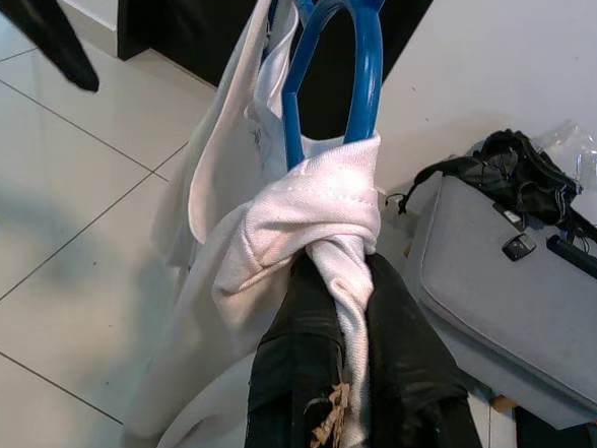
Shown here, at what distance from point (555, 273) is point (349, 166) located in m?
1.007

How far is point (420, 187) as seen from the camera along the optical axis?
1.178m

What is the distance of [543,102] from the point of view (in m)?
0.969

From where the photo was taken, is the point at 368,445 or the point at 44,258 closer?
the point at 368,445

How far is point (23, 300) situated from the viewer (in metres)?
0.842

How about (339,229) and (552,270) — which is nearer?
(339,229)

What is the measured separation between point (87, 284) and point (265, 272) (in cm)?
93.6

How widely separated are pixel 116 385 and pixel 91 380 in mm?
46

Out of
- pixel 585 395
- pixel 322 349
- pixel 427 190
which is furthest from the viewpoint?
pixel 427 190

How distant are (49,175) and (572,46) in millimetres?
1247

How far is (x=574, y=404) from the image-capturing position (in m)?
0.829

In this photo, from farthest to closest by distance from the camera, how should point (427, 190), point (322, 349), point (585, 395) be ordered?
point (427, 190) > point (585, 395) > point (322, 349)

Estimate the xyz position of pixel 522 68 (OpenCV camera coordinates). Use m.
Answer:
(0.524, -0.364, 0.944)

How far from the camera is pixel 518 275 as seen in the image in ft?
2.797

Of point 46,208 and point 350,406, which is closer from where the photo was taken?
point 350,406

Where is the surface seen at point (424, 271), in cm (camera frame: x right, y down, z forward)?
(24.9, 9.3, 80.2)

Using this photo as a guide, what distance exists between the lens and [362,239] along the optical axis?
8.2 cm

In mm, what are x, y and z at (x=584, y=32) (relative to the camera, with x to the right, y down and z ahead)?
(614, -412, 866)

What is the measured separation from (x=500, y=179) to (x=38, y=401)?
42.05 inches

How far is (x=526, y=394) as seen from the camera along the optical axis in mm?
863

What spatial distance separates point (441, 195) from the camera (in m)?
0.972

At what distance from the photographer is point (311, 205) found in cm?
8.1

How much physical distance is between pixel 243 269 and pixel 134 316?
35.35 inches
